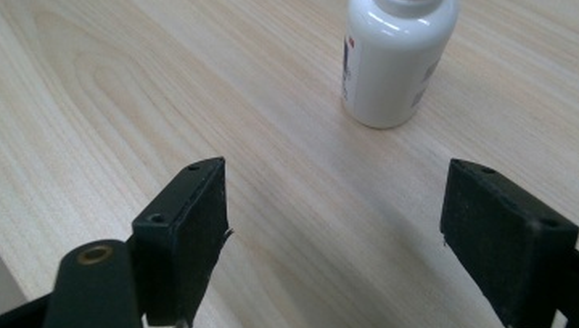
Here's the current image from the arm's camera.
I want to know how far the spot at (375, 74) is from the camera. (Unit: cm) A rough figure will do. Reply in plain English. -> Relative to the camera, the spot at (375, 74) sits at a depth of 11 cm.
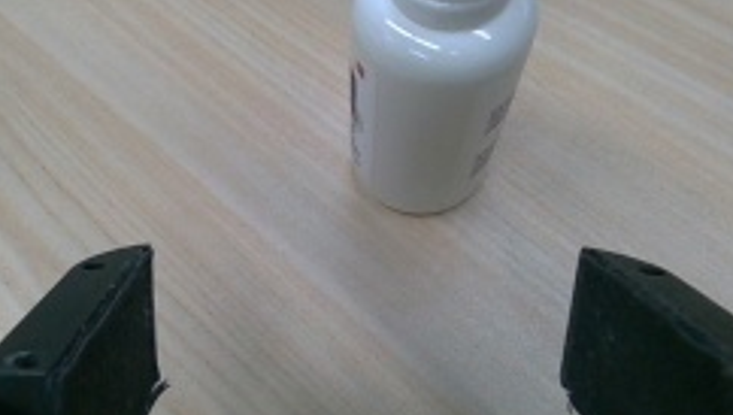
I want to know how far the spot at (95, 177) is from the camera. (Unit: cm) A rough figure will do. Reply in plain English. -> Relative to the camera, the spot at (95, 177) sits at a depth of 15 cm.
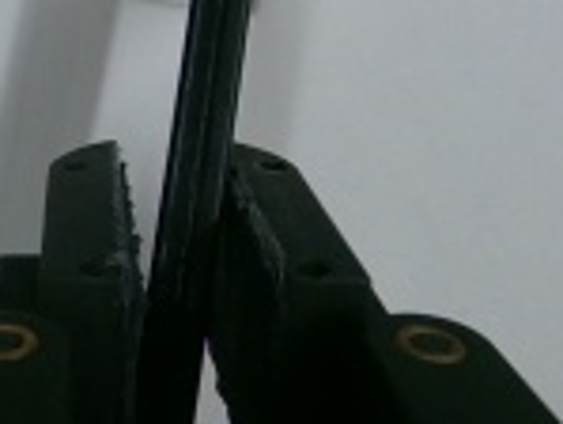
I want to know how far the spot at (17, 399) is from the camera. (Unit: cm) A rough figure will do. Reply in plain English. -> Relative to the camera, the spot at (17, 399) sits at a depth of 6 cm.
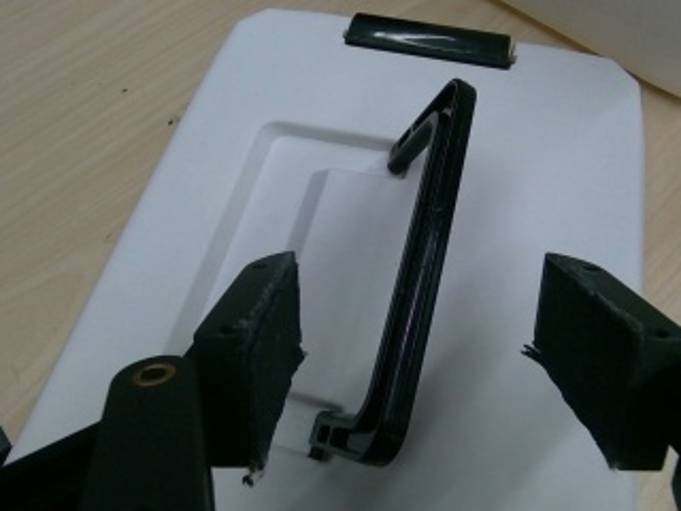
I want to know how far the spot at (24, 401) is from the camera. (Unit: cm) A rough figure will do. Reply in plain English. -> Relative to the camera, the spot at (24, 401) sits at a depth of 18 cm.
